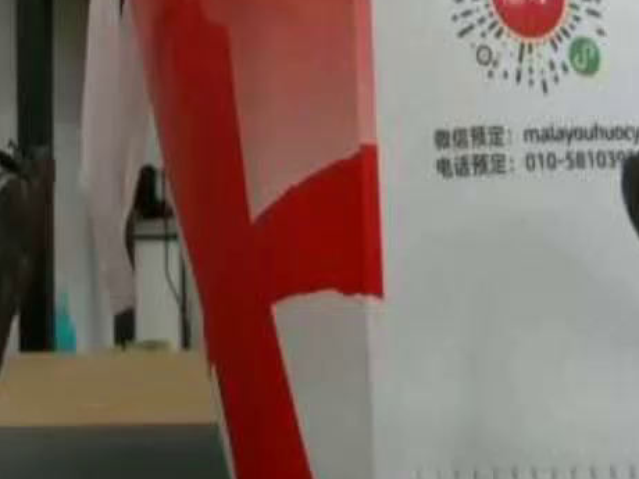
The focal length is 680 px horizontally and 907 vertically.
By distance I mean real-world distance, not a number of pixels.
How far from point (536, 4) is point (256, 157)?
0.09m

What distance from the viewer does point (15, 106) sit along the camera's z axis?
41.82 inches

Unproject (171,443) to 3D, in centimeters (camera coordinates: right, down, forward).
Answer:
(-11.7, 11.9, 53.4)

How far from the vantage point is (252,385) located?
0.23 metres

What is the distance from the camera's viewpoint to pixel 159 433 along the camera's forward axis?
1.814 feet

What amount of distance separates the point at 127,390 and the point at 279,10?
1.714 feet

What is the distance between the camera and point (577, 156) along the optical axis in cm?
19.8

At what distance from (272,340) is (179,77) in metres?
0.09

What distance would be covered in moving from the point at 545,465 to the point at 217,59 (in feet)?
0.46

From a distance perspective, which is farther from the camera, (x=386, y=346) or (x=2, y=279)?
(x=386, y=346)

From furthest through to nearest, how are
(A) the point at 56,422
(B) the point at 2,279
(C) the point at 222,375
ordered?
(A) the point at 56,422 > (C) the point at 222,375 > (B) the point at 2,279

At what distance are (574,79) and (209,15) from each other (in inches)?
4.76

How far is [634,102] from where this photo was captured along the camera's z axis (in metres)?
0.20

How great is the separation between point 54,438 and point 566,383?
1.506 feet

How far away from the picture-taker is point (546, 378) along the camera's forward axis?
7.74 inches

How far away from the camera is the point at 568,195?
7.76 inches

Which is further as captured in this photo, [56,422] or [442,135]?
[56,422]

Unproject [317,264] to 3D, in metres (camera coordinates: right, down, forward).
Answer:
(-0.001, 0.005, 0.206)

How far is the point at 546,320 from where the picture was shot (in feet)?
0.65

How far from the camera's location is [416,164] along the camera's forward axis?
0.20 metres

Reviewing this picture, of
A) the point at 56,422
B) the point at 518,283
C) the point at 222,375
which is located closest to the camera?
the point at 518,283

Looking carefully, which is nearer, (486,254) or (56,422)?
(486,254)

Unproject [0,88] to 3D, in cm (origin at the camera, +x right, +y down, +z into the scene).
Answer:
(-50.0, -17.8, 101.9)
